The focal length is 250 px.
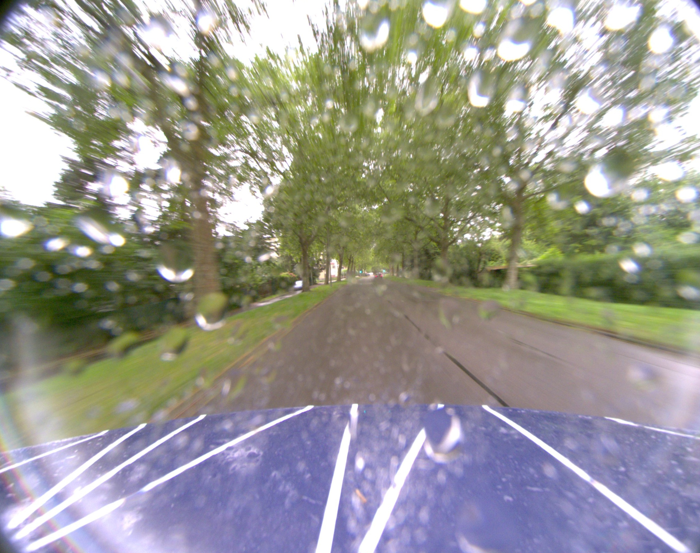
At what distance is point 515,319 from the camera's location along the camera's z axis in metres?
8.12

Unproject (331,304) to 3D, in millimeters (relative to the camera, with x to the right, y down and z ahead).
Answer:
(-997, 1547, 14091)

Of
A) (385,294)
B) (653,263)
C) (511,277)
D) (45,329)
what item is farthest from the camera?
(385,294)

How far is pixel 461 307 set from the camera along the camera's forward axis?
10.8 meters

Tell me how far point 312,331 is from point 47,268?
8857 mm

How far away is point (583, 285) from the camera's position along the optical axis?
15.0m

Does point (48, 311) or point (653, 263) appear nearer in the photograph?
point (48, 311)

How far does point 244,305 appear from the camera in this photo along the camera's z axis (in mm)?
21159

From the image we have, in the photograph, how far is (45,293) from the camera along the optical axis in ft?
28.3

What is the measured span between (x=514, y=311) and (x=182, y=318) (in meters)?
17.3

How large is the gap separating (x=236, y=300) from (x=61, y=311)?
10674mm

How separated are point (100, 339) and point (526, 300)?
17.6 m

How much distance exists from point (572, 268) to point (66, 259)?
79.7ft

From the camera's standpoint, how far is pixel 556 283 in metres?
17.0

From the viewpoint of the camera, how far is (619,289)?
41.6 ft

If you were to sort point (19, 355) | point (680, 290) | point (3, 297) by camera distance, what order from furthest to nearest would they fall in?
point (680, 290)
point (19, 355)
point (3, 297)

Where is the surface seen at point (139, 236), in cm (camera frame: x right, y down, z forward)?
(-1303, -245, 1603)

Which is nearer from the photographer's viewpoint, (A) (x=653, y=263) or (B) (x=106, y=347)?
(B) (x=106, y=347)

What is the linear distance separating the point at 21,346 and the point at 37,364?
1.31 metres

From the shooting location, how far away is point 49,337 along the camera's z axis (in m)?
9.09

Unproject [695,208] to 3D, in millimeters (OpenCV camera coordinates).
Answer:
(60604, -11974, 43141)

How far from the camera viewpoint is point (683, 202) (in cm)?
4522

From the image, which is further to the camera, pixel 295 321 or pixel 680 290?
pixel 680 290
